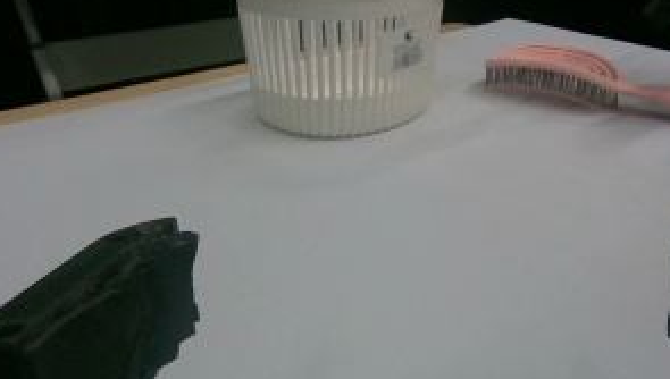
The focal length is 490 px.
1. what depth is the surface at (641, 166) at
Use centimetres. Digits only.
31.8
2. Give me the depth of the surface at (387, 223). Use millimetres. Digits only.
269
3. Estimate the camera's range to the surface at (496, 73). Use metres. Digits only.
0.457
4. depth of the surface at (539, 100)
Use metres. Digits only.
0.431
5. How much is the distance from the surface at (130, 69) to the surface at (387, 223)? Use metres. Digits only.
1.753
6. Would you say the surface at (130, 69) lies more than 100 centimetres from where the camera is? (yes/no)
Yes
